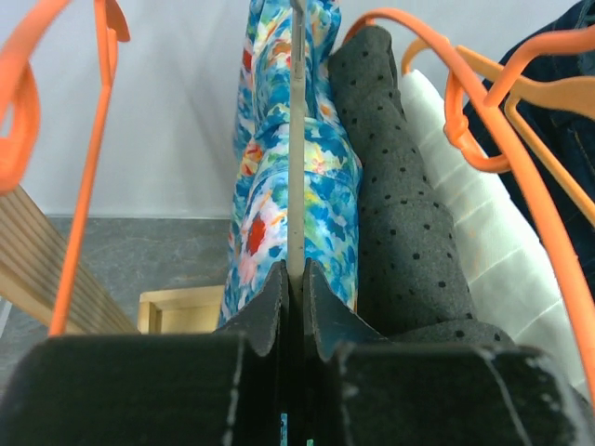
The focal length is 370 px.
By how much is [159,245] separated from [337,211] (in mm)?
504

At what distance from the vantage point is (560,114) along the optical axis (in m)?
0.323

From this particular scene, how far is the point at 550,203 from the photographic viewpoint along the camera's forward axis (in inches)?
5.39

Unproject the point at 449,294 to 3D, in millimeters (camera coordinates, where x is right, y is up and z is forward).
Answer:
(83, -40, 206)

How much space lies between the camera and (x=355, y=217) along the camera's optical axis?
8.78 inches

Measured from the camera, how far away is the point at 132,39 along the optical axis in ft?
1.309

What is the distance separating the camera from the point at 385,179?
24.3cm

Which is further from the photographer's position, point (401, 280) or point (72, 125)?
point (72, 125)

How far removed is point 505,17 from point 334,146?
13.31 inches

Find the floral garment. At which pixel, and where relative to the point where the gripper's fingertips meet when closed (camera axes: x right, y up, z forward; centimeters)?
(321,199), offset (1.2, 3.2, 5.2)

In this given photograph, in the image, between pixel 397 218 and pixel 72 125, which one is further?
pixel 72 125

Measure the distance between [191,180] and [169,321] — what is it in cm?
22.9

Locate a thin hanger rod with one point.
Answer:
[296, 139]

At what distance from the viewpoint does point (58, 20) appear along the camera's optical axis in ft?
1.232

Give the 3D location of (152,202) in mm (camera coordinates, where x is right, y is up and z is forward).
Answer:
(-265, 39, 642)

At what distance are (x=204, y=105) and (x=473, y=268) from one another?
0.381 m

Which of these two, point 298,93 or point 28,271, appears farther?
point 28,271

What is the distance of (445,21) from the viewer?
41.2 centimetres

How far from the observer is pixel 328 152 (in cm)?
21.9
